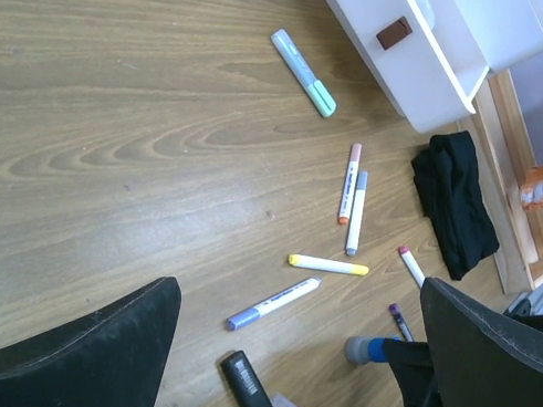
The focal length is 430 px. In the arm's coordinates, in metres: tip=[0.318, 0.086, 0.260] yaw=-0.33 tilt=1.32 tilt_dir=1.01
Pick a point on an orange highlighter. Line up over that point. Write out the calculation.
Orange highlighter: at (253, 400)
Where the gripper would land: (87, 345)
Error right in the image ≈ 0.144 m
Error up in the image ≈ -0.038 m
Image right, in the arm's axes = (cos(yaw), sin(yaw)) = (cos(-0.33), sin(-0.33)) = (0.946, -0.324)
Image up, in the arm's axes = (-sin(yaw), cos(yaw)) = (0.324, 0.946)
Move = error right × image right + error up × image up = 0.144 × (0.946, -0.324) + (-0.038) × (0.324, 0.946) = (0.124, -0.083) m
Target = tip + move = (0.318, 0.086) + (0.124, -0.083) = (0.442, 0.003) m
Length of the move = √(0.124² + (-0.083)²) = 0.149 m
Lined up before the move (within 0.02 m)? 0.149 ≥ 0.02, so no
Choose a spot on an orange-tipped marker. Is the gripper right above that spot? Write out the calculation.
Orange-tipped marker: at (347, 198)
Where the gripper would land: (87, 345)
Error right in the image ≈ 0.270 m
Error up in the image ≈ 0.201 m
Image right, in the arm's axes = (cos(yaw), sin(yaw)) = (cos(-0.33), sin(-0.33)) = (0.946, -0.324)
Image up, in the arm's axes = (-sin(yaw), cos(yaw)) = (0.324, 0.946)
Move = error right × image right + error up × image up = 0.270 × (0.946, -0.324) + 0.201 × (0.324, 0.946) = (0.321, 0.103) m
Target = tip + move = (0.318, 0.086) + (0.321, 0.103) = (0.639, 0.189) m
Length of the move = √(0.321² + 0.103²) = 0.337 m
Lined up (within 0.02 m)? 0.337 ≥ 0.02, so no
